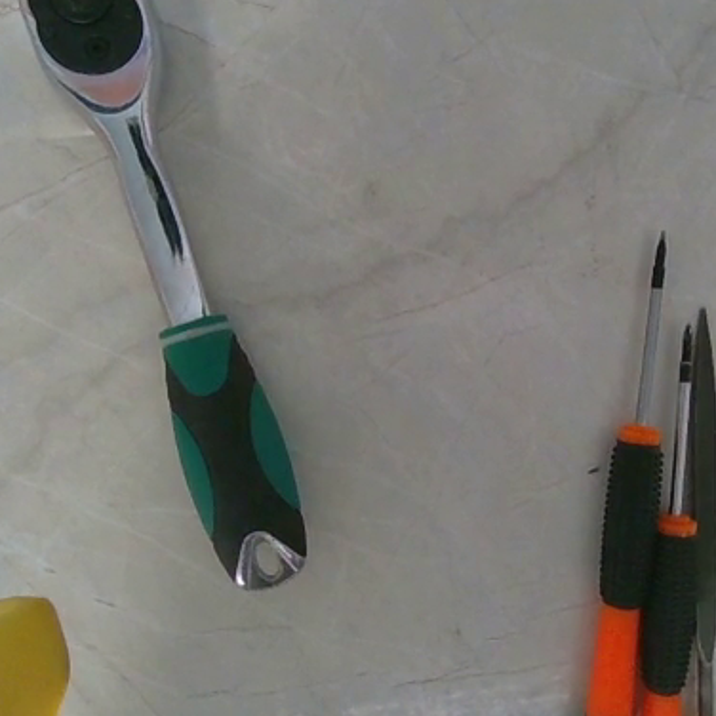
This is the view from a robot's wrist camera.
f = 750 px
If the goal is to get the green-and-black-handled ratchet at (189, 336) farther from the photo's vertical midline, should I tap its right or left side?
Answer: Right
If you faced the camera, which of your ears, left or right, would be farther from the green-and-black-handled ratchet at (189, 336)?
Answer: Left
